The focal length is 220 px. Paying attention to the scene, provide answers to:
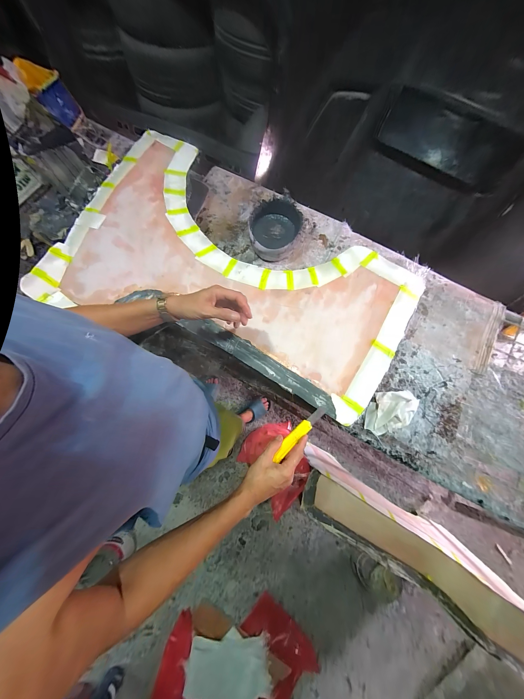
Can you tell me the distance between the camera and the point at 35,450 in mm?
168

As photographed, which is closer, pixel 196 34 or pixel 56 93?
pixel 56 93

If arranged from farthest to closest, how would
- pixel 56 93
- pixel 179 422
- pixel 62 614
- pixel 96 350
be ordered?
pixel 56 93 > pixel 179 422 > pixel 96 350 > pixel 62 614

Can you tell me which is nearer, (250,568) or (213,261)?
(213,261)

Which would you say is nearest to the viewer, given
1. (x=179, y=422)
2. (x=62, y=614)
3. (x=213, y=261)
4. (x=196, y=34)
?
(x=62, y=614)

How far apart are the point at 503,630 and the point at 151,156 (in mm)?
1747

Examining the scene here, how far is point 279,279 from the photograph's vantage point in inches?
22.93

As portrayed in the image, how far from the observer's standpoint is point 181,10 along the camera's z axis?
93.2 cm

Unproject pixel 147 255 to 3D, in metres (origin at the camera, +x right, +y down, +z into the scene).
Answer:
(-0.294, -0.243, 0.575)

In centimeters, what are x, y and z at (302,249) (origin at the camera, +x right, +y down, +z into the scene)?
(14.4, -35.8, 79.8)

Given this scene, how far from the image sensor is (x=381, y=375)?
53.9 centimetres

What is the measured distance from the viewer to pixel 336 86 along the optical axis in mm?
1005

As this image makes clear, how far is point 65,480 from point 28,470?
0.085ft

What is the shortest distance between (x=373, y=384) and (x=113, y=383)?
0.522 meters

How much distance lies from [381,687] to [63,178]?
2533mm

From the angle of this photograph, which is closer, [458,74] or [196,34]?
[458,74]

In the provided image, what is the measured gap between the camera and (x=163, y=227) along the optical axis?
23.52 inches

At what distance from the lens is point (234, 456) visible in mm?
1316

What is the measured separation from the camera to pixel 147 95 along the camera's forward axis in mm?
1275

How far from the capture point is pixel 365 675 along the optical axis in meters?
1.084

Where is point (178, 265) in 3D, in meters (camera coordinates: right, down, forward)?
(-0.215, -0.217, 0.575)

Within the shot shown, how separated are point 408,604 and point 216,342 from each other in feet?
5.500

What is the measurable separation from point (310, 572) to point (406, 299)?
1438 millimetres
